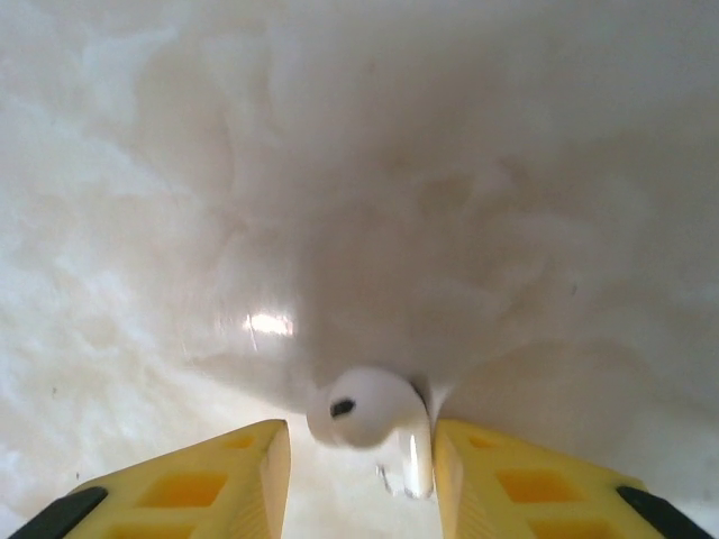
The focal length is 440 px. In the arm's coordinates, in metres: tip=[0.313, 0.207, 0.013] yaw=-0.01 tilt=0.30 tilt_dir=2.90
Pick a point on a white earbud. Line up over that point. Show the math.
White earbud: at (371, 403)
Where the gripper would land: (368, 428)
Error right in the picture ≈ 0.003 m
Error up in the picture ≈ 0.014 m
Picture right, in the arm's axes = (cos(yaw), sin(yaw)) = (cos(-0.01), sin(-0.01)) = (1.000, -0.010)
Picture up, in the arm's axes = (-sin(yaw), cos(yaw)) = (0.010, 1.000)
Move = error right * picture right + error up * picture up = 0.003 * (1.000, -0.010) + 0.014 * (0.010, 1.000) = (0.003, 0.014) m
New position = tip + move = (0.313, 0.207) + (0.003, 0.014) = (0.316, 0.221) m
Length of the move = sqrt(0.003^2 + 0.014^2) = 0.014 m
Lined up before moving (within 0.02 m)? 0.014 < 0.02, so yes
